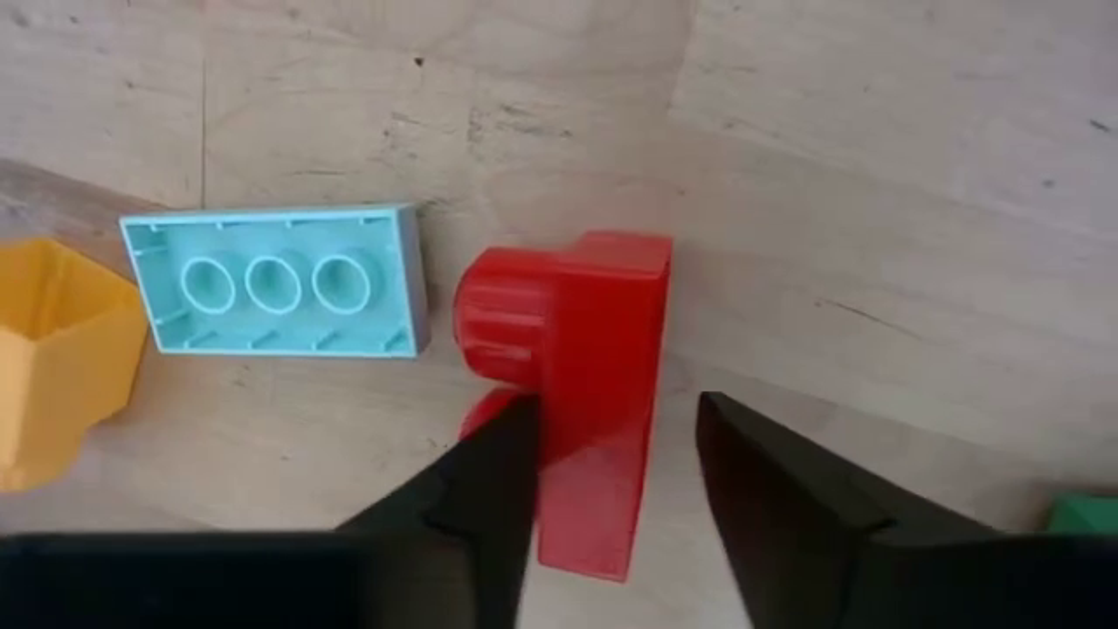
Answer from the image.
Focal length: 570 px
Prompt: What's the pale teal block at pixel [273, 282]'s width? No need to be exact.
Response: Somewhere near 3 centimeters.

Prompt: Measure the straight-line distance from the pale teal block at pixel [273, 282] to the red block at pixel [586, 393]. No need to be exact.
Response: Just about 7 centimeters.

Prompt: Please tell me how long the pale teal block at pixel [273, 282] is. No need to be exact.
Response: 6 centimeters, roughly.

Prompt: What's the camera's distance to the red block at pixel [586, 393]? No need to be exact.
Response: Roughly 9 centimeters.

